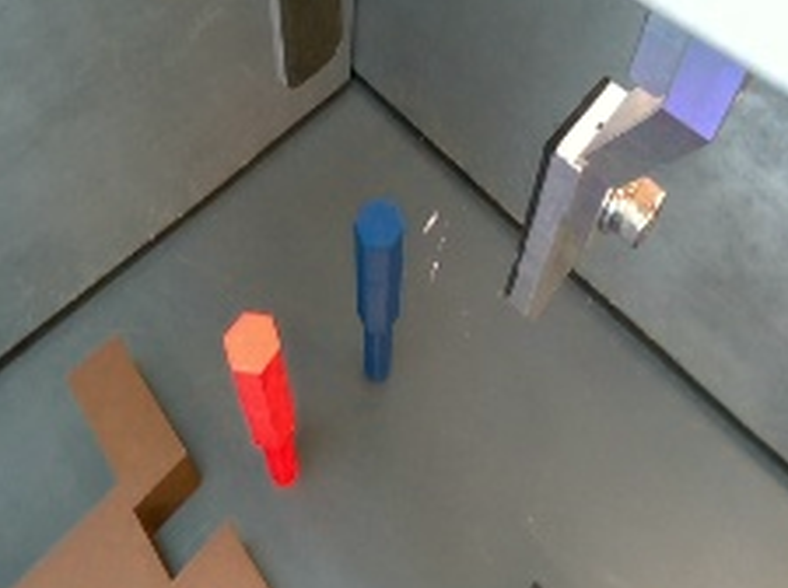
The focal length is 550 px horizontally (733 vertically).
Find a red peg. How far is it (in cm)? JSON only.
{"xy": [253, 344], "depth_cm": 21.6}
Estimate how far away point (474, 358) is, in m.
0.33
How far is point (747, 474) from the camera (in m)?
0.30
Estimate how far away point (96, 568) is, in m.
0.24
